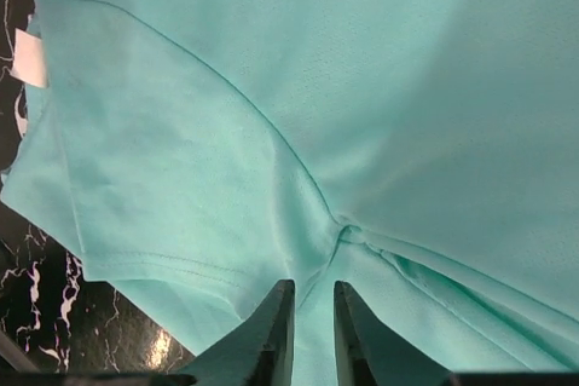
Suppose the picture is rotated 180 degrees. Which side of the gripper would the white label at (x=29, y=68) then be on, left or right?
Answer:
right
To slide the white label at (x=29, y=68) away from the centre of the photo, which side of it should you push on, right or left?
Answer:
right
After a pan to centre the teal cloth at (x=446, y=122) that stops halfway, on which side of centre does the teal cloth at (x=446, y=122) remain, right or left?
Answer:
right
